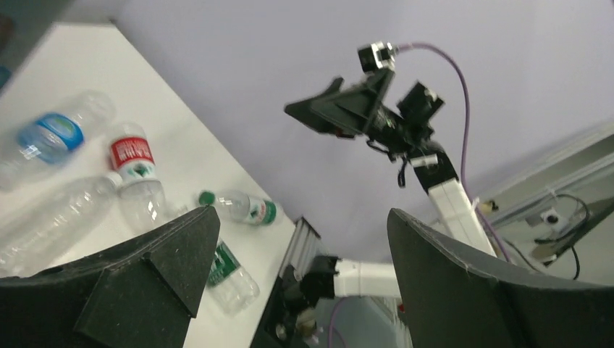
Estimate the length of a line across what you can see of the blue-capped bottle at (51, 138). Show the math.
Actual span ≈ 6.9 cm
Endpoints: (40, 117), (65, 162)
Apparent span = √((65 − 40)² + (162 − 117)²) = 51 px
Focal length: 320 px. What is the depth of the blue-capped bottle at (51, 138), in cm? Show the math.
Distance from the camera = focal length × actual span ÷ apparent span = 320 × 6.9 ÷ 51 = 43.3 cm
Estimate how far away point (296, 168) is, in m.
0.91
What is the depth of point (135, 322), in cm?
8.2
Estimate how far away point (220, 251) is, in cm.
54.7
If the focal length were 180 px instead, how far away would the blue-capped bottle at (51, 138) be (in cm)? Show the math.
Distance from the camera = focal length × actual span ÷ apparent span = 180 × 6.9 ÷ 51 = 24.4 cm
